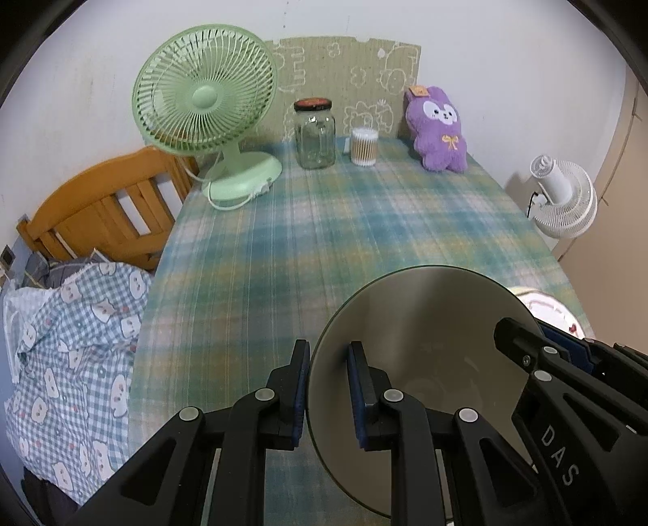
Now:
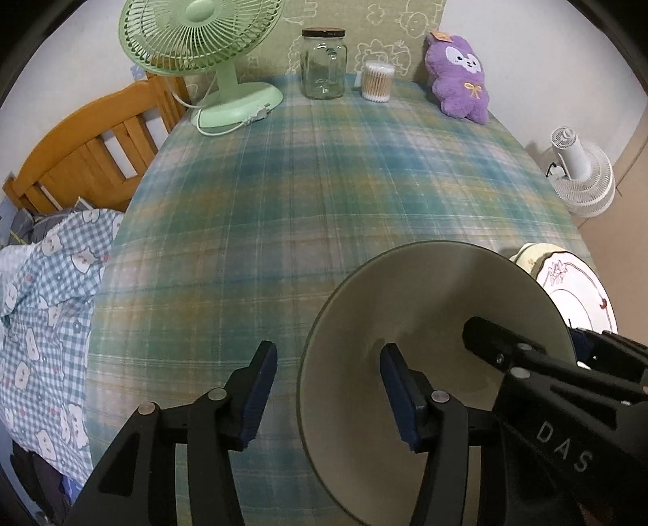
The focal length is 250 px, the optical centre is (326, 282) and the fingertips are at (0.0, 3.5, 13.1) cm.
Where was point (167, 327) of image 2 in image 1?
[203, 378]
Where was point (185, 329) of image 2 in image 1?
[219, 380]
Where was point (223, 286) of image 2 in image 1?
[248, 347]
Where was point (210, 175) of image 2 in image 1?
[227, 251]
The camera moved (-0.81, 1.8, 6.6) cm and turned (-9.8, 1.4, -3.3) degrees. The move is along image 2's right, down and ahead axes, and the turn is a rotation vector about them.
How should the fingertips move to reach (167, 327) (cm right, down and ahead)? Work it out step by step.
Match in image 1: (203, 378)
Lens distortion: too large to triangulate
Depth ≈ 18.1 cm
Right of the camera ≈ -13.8 cm
Down from the camera ≈ 3.9 cm
From the fingertips = (right, down, depth) − fingertips = (-13.8, 3.9, 18.1) − (0.0, 3.5, 13.1) = (-13.8, 0.4, 5.0) cm
Would the fingertips close on that exact spot? no
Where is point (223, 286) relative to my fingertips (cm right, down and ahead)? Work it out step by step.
Match in image 1: (248, 347)
Lens distortion: small
Corrected for the turn = (248, 347) rotated by (9.8, -1.4, 3.3) degrees = (241, 299)
Parallax in x = 241 − 223 = 18 px
Pixels from centre = 241 − 326 = -85 px
Depth = (focal length × move right − pixels from centre × move ahead) ÷ parallax = (250 × (-0.81) − (-85) × 6.6) ÷ 18 = (-202.5 − (-561)) ÷ 18 = 358.5 ÷ 18 = 19.9 cm
Right of the camera ≈ -8.8 cm
Down from the camera ≈ 0.4 cm
From the fingertips = (right, down, depth) − fingertips = (-8.8, 0.4, 19.9) − (0.0, 3.5, 13.1) = (-8.8, -3.1, 6.8) cm
Would the fingertips close on that exact spot? no
